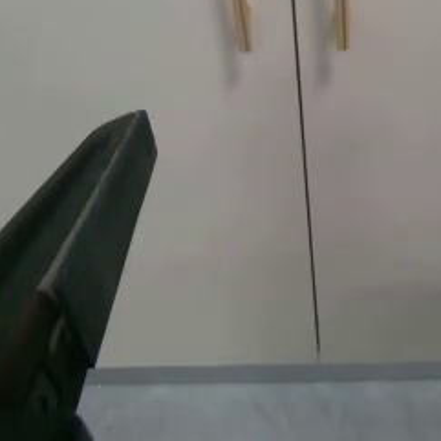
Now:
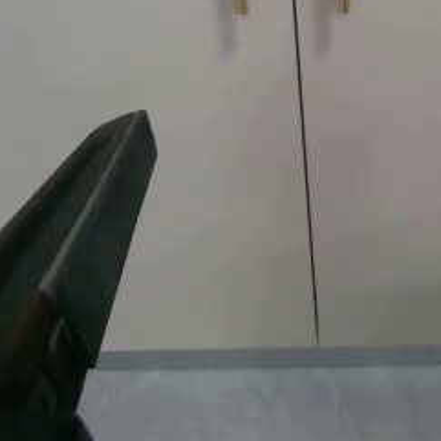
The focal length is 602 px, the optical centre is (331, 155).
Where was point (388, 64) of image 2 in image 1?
[387, 95]
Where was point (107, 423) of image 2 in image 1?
[112, 436]
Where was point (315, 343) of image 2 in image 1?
[316, 356]
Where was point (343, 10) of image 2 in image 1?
[342, 47]
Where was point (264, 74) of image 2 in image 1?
[266, 104]
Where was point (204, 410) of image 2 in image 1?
[207, 425]
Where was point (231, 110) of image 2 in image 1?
[234, 139]
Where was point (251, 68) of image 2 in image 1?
[254, 99]
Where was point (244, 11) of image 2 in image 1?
[247, 49]
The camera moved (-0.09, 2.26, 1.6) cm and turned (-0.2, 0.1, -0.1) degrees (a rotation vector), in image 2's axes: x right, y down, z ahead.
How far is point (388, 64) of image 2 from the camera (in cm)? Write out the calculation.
In image 1: (387, 95)
Lens distortion: small
Corrected for the turn = (387, 95) rotated by (0.2, -0.1, 0.1) degrees = (386, 93)
Shift in y = 93 - 64 = 29 px
Pixels from centre = 93 - 155 = -62 px
Depth = (focal length · move down - pixels from centre · move ahead) / shift = (602 · 2.26 - (-62) · 1.6) / 29 = (1360.52 - (-99.2)) / 29 = 1459.72 / 29 = 50.3 cm
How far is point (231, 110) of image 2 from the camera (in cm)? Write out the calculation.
In image 1: (234, 139)
Lens distortion: small
Corrected for the turn = (234, 139) rotated by (0.2, -0.1, 0.1) degrees = (233, 137)
Shift in y = 137 - 110 = 27 px
Pixels from centre = 137 - 155 = -18 px
Depth = (focal length · move down - pixels from centre · move ahead) / shift = (602 · 2.26 - (-18) · 1.6) / 27 = (1360.52 - (-28.8)) / 27 = 1389.32 / 27 = 51.5 cm
